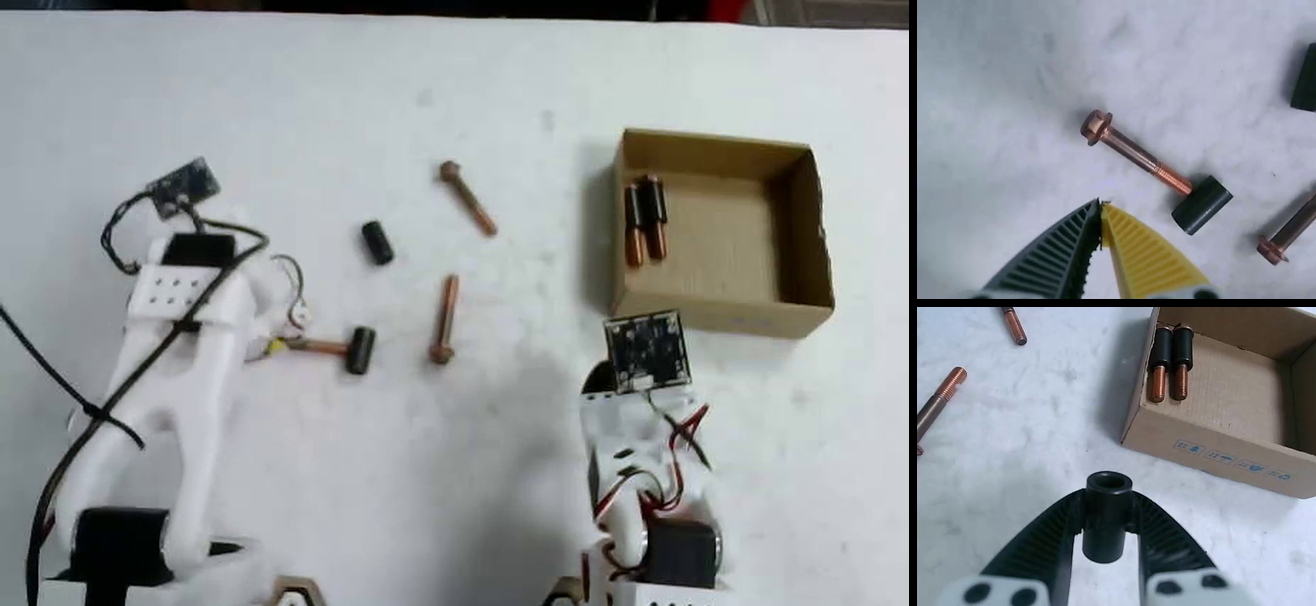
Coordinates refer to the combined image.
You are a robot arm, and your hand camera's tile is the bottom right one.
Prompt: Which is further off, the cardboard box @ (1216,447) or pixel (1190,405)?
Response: pixel (1190,405)

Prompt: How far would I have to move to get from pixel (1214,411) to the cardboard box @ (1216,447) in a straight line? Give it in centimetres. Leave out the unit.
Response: 6.6

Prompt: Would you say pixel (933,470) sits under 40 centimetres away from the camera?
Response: yep

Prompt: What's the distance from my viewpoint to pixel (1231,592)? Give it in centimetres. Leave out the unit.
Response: 7.3

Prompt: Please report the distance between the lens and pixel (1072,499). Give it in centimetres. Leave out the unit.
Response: 12.2

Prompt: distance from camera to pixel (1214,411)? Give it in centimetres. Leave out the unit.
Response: 23.6

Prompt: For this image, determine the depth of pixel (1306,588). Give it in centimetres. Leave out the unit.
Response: 19.0

